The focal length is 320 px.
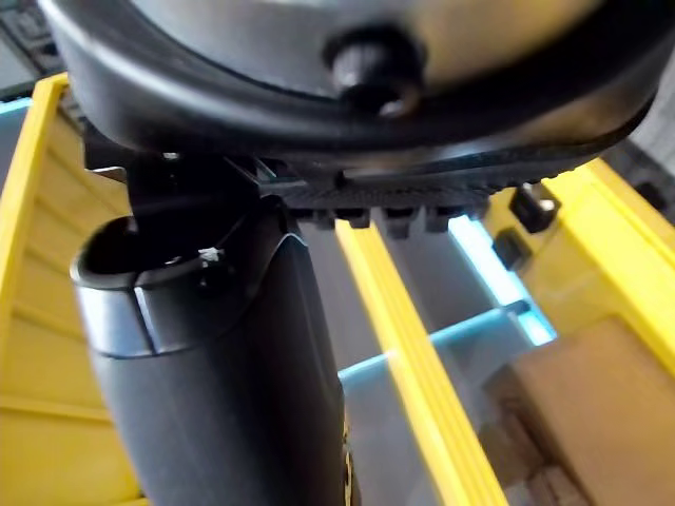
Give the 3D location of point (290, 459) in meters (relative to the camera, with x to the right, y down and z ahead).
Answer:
(-0.011, 0.041, 0.065)

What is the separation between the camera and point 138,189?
6.4 cm

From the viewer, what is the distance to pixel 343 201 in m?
0.079

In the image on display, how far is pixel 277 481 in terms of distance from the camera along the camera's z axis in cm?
6.4

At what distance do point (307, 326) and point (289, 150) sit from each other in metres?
0.038

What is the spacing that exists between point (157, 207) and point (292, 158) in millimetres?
29

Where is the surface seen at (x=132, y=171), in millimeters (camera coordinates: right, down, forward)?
(-44, -18, 65)

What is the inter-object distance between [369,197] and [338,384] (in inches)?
2.00

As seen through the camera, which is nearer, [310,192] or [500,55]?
[500,55]

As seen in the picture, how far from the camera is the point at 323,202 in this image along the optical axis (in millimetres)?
78

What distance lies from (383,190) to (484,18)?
0.036 meters

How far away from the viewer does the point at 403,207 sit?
8.4cm

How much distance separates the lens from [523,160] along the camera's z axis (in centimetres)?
6.5

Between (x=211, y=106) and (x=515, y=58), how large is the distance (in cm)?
4.9

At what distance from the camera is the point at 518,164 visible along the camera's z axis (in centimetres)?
6.6

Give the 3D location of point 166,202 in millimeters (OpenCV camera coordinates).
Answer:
(-36, -11, 63)

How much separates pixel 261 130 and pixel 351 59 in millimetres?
18

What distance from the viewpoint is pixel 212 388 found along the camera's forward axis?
0.054 meters

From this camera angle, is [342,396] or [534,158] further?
[342,396]

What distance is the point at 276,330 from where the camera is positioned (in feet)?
0.204
